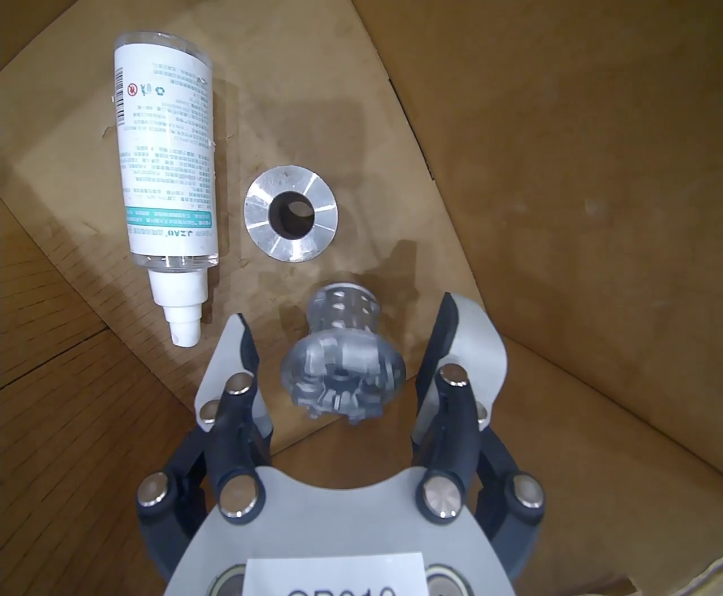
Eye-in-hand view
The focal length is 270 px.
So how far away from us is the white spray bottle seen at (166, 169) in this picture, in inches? 4.3
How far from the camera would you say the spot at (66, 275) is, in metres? 0.147
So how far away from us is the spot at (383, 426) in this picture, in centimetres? 17.8
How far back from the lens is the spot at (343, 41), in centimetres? 13.4
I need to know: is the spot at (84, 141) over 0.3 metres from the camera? No.
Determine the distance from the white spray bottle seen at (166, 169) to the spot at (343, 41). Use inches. 4.3
